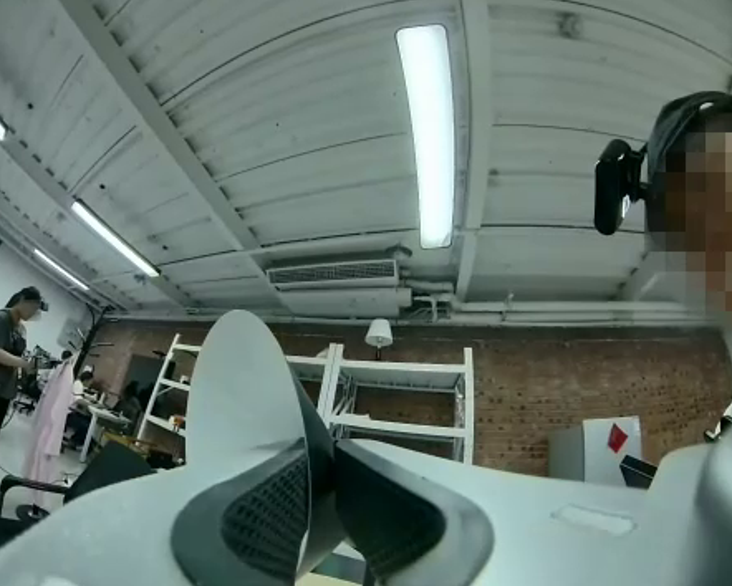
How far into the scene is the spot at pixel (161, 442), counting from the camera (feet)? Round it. It's about 7 ft away.
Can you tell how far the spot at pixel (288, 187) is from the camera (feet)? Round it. The spot at pixel (288, 187) sits about 6 ft away.
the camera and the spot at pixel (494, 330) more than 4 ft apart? Yes
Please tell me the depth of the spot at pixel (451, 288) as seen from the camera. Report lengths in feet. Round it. Somewhere near 7 ft.
